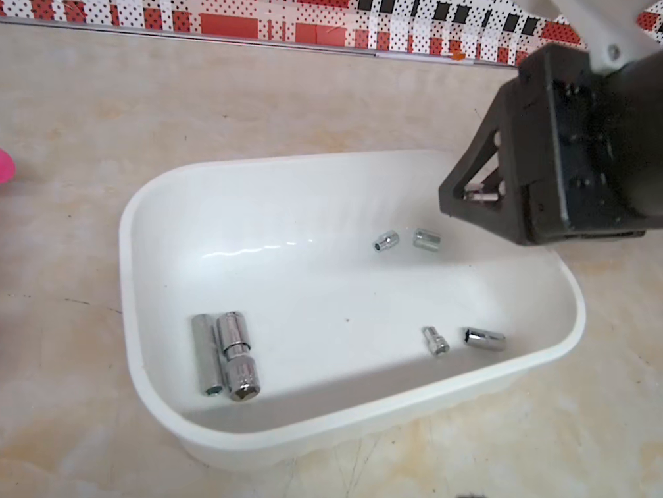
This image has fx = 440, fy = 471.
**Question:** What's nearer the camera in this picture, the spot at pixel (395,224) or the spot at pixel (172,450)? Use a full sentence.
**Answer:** Looking at the spot at pixel (395,224) and the spot at pixel (172,450), what sits nearer the lens is the spot at pixel (172,450).

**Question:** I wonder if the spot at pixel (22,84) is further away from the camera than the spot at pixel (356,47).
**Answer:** nope

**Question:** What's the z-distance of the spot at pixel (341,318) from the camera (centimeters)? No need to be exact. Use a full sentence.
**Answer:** From the viewpoint of this photo, the spot at pixel (341,318) is 29cm away.

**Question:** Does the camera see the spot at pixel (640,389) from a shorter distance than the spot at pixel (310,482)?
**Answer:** nope

